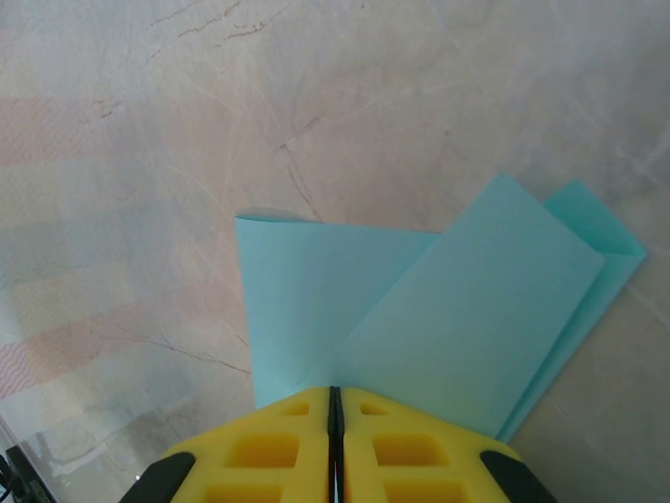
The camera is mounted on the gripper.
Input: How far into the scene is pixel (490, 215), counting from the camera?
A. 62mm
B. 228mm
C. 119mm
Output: A
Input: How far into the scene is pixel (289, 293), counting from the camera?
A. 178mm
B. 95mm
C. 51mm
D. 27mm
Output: B
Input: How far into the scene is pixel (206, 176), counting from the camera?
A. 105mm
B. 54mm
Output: A
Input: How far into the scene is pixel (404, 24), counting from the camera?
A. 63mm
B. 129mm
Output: A
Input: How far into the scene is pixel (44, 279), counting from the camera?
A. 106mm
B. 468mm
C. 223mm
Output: C
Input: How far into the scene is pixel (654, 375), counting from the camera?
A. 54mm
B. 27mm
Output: A
